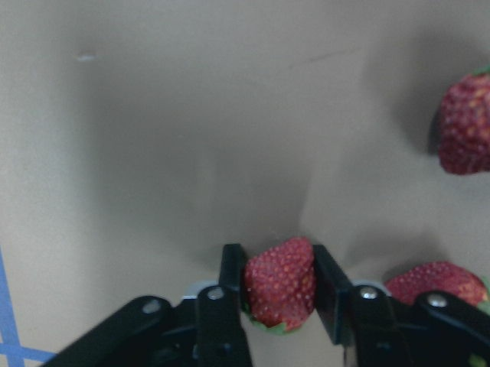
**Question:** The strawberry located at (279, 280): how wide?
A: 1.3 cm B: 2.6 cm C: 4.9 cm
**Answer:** B

